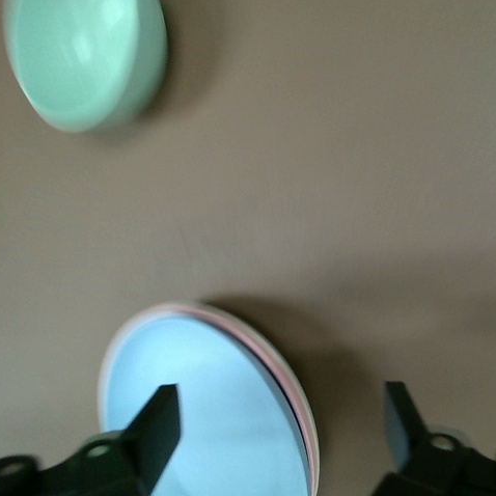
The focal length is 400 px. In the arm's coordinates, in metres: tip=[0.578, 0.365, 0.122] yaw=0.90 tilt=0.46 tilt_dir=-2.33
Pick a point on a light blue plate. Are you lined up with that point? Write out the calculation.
Light blue plate: pixel (198, 412)
Going straight down, the gripper lands at: (364, 327)
Gap right in the image: about -0.112 m
Gap up in the image: about -0.065 m
Image right, in the arm's axes = (cos(yaw), sin(yaw)) = (cos(0.90), sin(0.90)) = (0.622, 0.783)
Image up, in the arm's axes = (-sin(yaw), cos(yaw)) = (-0.783, 0.622)
Move = gap right * image right + gap up * image up = -0.112 * (0.622, 0.783) + (-0.065) * (-0.783, 0.622) = (-0.019, -0.128) m
Target = tip + move = (0.578, 0.365) + (-0.019, -0.128) = (0.559, 0.237) m
Distance to move = sqrt((-0.019)^2 + (-0.128)^2) = 0.129 m
Lined up (within 0.02 m)? 0.129 >= 0.02, so no
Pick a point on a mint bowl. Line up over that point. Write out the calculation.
Mint bowl: pixel (83, 60)
Going straight down, the gripper lands at: (364, 327)
Gap right in the image: about -0.238 m
Gap up in the image: about 0.205 m
Image right, in the arm's axes = (cos(yaw), sin(yaw)) = (cos(0.90), sin(0.90)) = (0.622, 0.783)
Image up, in the arm's axes = (-sin(yaw), cos(yaw)) = (-0.783, 0.622)
Move = gap right * image right + gap up * image up = -0.238 * (0.622, 0.783) + 0.205 * (-0.783, 0.622) = (-0.309, -0.059) m
Target = tip + move = (0.578, 0.365) + (-0.309, -0.059) = (0.269, 0.306) m
Distance to move = sqrt((-0.309)^2 + (-0.059)^2) = 0.315 m
Lined up to begin with (within 0.02 m)? 0.315 >= 0.02, so no
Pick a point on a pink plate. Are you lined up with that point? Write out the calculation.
Pink plate: pixel (284, 378)
Going straight down, the gripper lands at: (364, 327)
Gap right in the image: about -0.046 m
Gap up in the image: about -0.031 m
Image right, in the arm's axes = (cos(yaw), sin(yaw)) = (cos(0.90), sin(0.90)) = (0.622, 0.783)
Image up, in the arm's axes = (-sin(yaw), cos(yaw)) = (-0.783, 0.622)
Move = gap right * image right + gap up * image up = -0.046 * (0.622, 0.783) + (-0.031) * (-0.783, 0.622) = (-0.004, -0.055) m
Target = tip + move = (0.578, 0.365) + (-0.004, -0.055) = (0.574, 0.310) m
Distance to move = sqrt((-0.004)^2 + (-0.055)^2) = 0.055 m
Lined up (within 0.02 m)? 0.055 >= 0.02, so no
